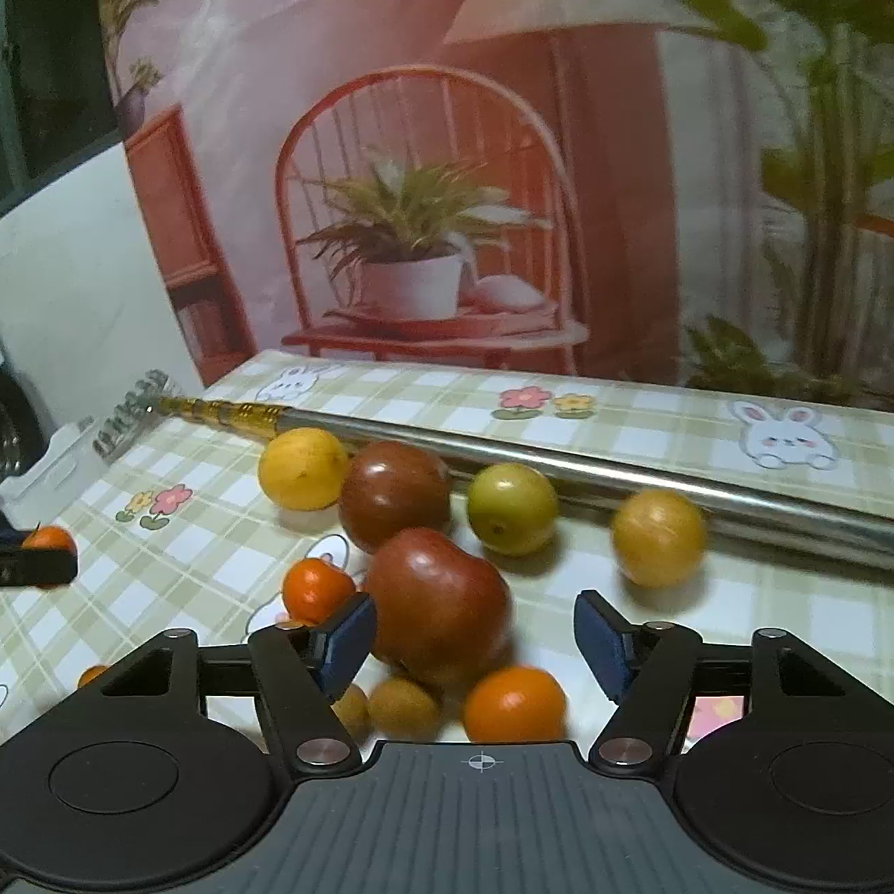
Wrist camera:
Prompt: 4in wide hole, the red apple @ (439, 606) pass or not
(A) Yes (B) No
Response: (A)

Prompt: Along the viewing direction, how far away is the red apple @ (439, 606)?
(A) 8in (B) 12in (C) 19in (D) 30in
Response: (A)

